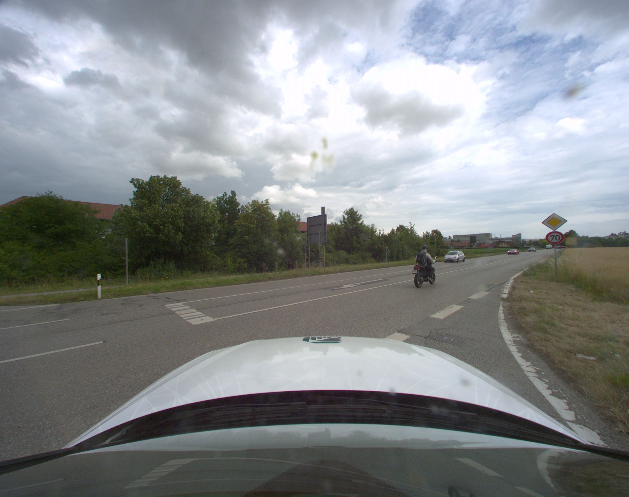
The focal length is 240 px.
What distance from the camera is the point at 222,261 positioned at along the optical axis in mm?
23383

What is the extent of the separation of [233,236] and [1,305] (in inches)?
798

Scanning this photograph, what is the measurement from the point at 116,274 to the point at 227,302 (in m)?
16.5

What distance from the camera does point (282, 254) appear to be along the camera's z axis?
980 inches

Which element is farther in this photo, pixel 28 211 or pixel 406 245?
pixel 406 245

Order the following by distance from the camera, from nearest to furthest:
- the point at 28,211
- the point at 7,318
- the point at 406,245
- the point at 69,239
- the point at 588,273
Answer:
the point at 7,318, the point at 588,273, the point at 28,211, the point at 69,239, the point at 406,245

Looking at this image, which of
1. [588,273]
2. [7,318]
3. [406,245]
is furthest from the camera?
[406,245]

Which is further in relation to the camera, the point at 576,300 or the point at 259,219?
the point at 259,219

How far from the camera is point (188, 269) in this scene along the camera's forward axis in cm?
2189

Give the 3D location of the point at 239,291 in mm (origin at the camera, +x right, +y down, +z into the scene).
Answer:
(-3525, 1952, 10459)

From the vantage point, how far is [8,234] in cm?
1718

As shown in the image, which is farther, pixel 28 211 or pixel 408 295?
pixel 28 211

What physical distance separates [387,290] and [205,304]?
21.6ft

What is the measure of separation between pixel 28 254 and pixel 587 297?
2966 centimetres

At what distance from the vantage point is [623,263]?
11.0 meters

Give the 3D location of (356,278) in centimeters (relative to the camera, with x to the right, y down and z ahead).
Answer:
(229, 189, 1448)

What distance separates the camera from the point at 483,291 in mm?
8359

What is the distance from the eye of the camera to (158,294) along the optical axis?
10.6 meters

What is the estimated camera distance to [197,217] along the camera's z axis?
62.5 ft

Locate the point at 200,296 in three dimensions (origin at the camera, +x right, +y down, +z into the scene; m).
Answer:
(-4.75, 1.95, 9.42)

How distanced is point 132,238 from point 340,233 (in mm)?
24528

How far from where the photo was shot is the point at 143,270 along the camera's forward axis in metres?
16.9

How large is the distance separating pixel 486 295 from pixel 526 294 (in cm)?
115
